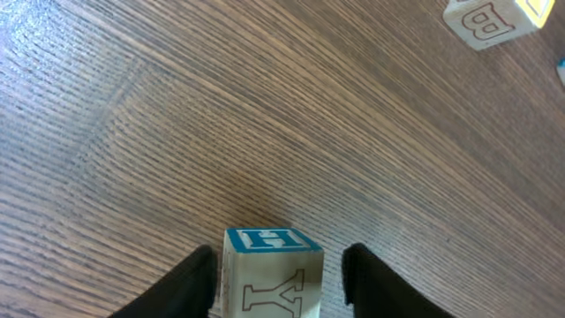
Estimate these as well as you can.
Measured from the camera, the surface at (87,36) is 9.8 cm away.
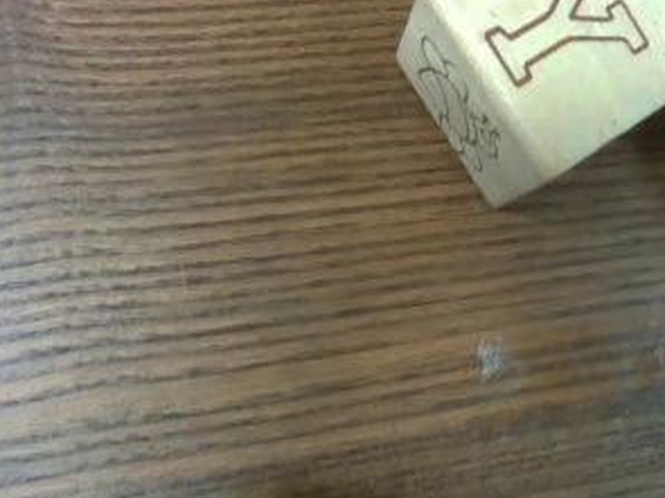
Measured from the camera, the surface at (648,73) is 9.6 cm away.
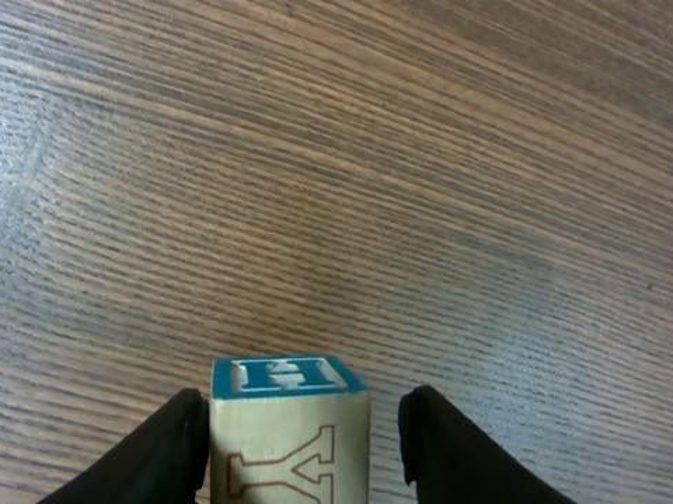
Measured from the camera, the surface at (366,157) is 11.8 cm away.
